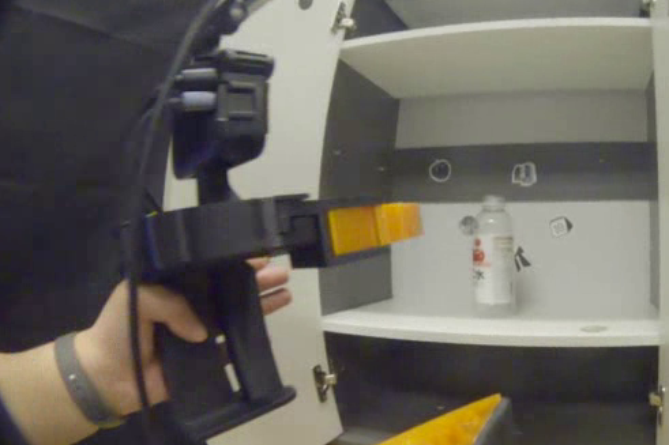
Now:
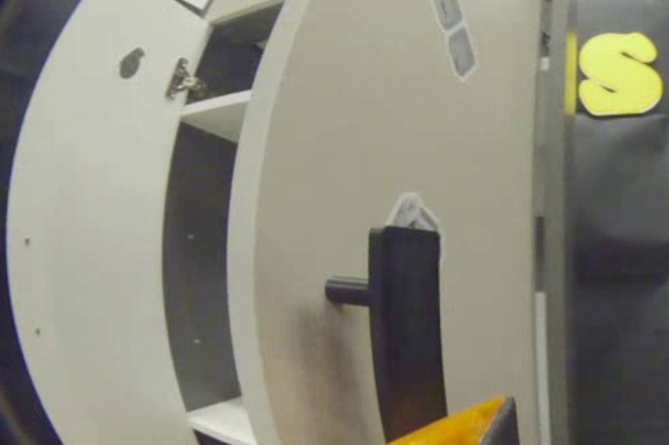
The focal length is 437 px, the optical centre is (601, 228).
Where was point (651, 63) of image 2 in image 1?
out of view
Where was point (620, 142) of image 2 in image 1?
out of view
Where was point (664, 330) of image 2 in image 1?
out of view
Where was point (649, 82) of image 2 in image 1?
out of view
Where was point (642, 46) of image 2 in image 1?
out of view
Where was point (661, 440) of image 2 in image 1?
out of view
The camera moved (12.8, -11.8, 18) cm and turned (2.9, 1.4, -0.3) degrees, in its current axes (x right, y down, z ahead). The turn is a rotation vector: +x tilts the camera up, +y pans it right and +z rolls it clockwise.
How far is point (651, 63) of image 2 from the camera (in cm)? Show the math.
Match in image 1: out of view, so can't triangulate
Depth by eye ≈ 99.1 cm
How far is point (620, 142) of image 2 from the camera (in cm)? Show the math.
Match in image 1: out of view, so can't triangulate
Depth by eye ≈ 95.9 cm
